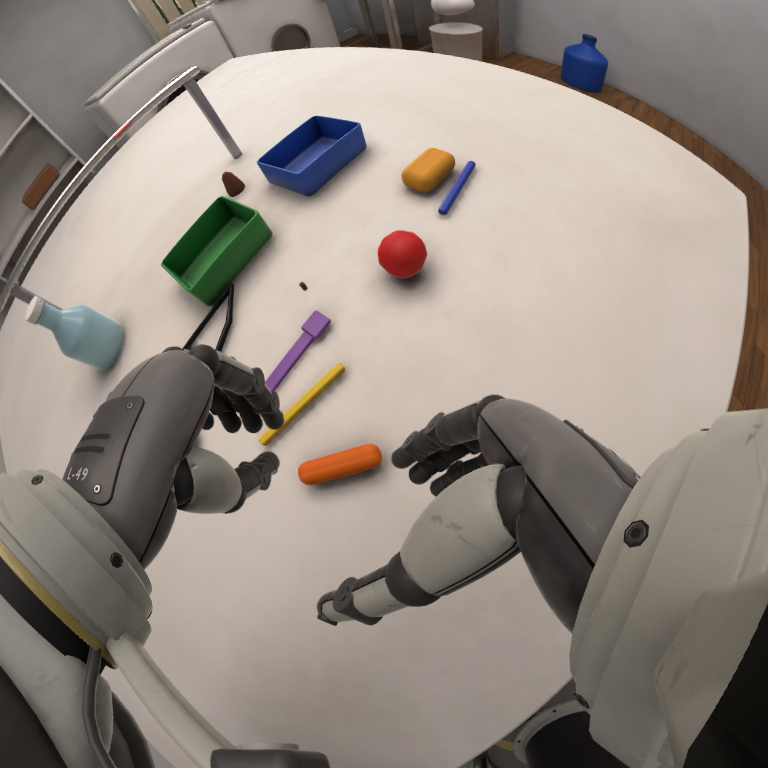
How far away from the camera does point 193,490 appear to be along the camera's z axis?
9.7 cm

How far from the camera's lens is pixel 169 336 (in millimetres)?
448

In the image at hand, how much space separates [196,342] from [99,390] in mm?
263

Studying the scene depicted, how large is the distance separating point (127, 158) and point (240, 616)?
1.398 meters

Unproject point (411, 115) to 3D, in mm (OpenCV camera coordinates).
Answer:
(52, -510, 491)

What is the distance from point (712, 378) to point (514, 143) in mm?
473

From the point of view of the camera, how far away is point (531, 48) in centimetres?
156.7

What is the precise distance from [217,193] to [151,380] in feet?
2.024

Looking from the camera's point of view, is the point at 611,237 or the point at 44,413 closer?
the point at 611,237

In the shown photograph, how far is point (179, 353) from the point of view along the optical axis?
4.43 inches

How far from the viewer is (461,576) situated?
7.2 centimetres

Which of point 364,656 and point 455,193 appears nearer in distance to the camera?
point 364,656

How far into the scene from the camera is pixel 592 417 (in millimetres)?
313

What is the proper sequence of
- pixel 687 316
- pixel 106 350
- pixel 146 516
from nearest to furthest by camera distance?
pixel 146 516
pixel 687 316
pixel 106 350

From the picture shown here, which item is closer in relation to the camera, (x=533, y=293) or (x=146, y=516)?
(x=146, y=516)

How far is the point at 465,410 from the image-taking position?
0.415ft

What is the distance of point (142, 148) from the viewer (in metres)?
0.740

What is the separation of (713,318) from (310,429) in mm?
572

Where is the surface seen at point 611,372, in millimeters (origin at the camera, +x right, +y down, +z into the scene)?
(259, -13, 320)

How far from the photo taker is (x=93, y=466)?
0.072m

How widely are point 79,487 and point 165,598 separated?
453 millimetres

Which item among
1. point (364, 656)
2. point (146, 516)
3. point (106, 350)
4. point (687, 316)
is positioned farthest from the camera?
point (106, 350)

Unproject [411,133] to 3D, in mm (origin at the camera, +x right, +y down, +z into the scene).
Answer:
(49, -442, 474)
